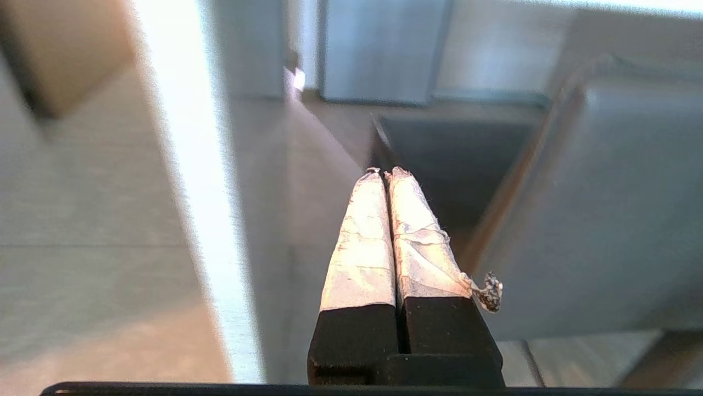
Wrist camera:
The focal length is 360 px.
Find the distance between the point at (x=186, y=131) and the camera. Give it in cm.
Around 24.1 centimetres
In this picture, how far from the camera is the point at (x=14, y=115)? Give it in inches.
Around 52.4 inches
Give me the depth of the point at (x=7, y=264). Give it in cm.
Around 101.4 centimetres
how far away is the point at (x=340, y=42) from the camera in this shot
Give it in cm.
Around 187.0 centimetres
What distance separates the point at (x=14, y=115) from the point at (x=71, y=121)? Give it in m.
Around 0.375 metres
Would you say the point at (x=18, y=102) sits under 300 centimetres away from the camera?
Yep
